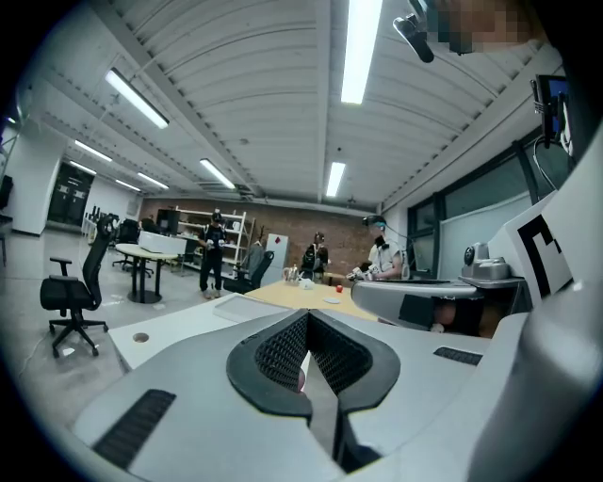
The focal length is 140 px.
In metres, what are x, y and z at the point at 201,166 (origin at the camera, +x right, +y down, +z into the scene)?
(-2.717, -1.891, 2.966)

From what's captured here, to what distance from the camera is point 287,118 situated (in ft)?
5.193

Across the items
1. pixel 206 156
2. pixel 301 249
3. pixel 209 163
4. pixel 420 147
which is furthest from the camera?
pixel 301 249

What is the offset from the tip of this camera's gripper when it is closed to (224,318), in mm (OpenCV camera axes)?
(-380, 311, 441)

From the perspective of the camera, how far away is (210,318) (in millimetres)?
515

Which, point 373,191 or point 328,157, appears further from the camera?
point 373,191

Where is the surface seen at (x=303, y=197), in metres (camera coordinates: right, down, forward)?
(-0.075, -1.306, 4.339)

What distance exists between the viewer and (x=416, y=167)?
1961 mm

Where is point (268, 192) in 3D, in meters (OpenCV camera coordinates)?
(-1.189, -1.491, 4.358)

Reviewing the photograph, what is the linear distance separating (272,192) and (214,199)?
224.2 cm

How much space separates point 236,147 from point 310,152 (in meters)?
1.418

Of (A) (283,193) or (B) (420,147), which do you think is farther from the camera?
(A) (283,193)

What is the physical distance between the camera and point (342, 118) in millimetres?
1462

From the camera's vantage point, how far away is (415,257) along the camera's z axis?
2747mm

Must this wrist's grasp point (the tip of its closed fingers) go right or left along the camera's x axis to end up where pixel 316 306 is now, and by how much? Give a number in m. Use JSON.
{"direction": "right", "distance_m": 0.064}

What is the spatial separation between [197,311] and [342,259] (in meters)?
3.810

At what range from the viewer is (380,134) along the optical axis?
1562mm

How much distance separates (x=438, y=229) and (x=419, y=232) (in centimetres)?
62.0

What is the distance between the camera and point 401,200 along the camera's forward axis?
2.781 meters

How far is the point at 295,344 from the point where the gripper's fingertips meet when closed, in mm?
36

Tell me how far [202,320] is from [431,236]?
3.449 m

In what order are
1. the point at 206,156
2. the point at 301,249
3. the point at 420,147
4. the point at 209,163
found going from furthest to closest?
the point at 301,249, the point at 206,156, the point at 209,163, the point at 420,147

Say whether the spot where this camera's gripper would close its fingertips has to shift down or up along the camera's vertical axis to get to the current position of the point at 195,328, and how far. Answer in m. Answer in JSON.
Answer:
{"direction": "down", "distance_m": 0.290}

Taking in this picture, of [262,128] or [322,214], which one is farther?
[322,214]

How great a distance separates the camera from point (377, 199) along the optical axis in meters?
3.553

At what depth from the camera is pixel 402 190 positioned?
266.8 cm

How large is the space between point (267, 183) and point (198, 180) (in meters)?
2.314
